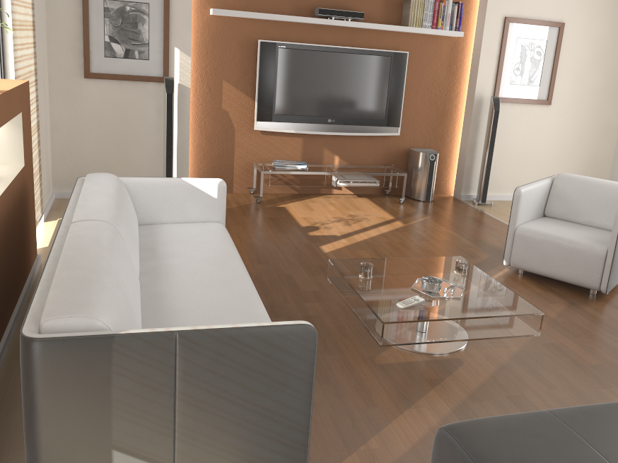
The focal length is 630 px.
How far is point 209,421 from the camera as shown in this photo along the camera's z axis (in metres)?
2.08

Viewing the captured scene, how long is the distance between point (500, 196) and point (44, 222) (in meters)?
4.77

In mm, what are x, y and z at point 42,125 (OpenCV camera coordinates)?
(-2185, -870, 5183)

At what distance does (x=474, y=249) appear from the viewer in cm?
524

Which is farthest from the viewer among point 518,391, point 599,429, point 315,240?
point 315,240

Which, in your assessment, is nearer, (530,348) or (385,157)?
(530,348)

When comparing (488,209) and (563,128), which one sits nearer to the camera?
(488,209)

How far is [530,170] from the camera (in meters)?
7.13

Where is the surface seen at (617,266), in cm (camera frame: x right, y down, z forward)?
(214, 25, 430)

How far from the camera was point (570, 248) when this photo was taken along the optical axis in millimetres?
4331

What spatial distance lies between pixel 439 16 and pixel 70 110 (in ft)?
12.2

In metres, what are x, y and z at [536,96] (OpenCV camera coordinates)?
(2.52, -1.50, 6.86)

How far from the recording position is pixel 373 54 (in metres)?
6.41

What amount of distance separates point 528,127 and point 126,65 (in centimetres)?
432

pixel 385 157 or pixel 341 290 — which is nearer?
pixel 341 290

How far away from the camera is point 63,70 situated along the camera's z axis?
219 inches

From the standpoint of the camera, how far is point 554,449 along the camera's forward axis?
6.61 ft

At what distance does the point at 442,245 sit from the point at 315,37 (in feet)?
8.39

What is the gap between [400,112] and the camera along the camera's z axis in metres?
6.67

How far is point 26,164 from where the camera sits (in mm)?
3801

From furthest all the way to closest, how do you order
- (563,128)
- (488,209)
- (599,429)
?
(563,128), (488,209), (599,429)

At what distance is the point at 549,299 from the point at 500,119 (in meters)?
3.14

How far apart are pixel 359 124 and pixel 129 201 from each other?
344 centimetres
